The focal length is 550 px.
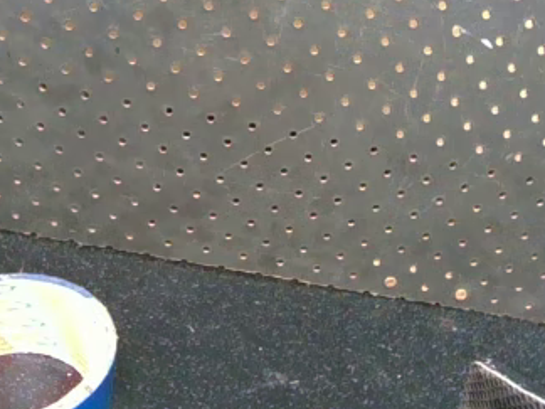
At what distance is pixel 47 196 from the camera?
0.36 m

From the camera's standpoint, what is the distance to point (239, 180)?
357 mm

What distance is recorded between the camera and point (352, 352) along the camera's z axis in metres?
0.33

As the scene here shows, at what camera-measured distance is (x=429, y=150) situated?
0.35 meters

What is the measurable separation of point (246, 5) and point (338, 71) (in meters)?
0.07

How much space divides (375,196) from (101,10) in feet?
0.66

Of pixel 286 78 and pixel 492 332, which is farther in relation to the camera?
pixel 492 332

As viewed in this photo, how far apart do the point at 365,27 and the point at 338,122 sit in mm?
56

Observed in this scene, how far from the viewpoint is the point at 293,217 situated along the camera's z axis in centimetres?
36.8

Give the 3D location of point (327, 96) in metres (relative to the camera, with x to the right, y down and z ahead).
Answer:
(0.032, -0.065, 0.335)

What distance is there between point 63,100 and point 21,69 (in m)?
0.03

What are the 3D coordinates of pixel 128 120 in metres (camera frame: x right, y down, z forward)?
(-0.090, -0.053, 0.339)

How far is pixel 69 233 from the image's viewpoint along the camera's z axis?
1.211ft

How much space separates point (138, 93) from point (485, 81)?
8.09 inches

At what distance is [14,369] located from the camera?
0.25 meters

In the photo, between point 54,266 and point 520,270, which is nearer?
point 54,266

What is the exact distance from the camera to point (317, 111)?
1.110 ft

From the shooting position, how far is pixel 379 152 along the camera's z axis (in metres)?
0.35

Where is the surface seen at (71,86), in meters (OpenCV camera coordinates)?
(-0.124, -0.072, 0.329)

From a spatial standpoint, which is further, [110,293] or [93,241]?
[93,241]

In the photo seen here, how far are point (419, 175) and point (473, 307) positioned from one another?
111 millimetres
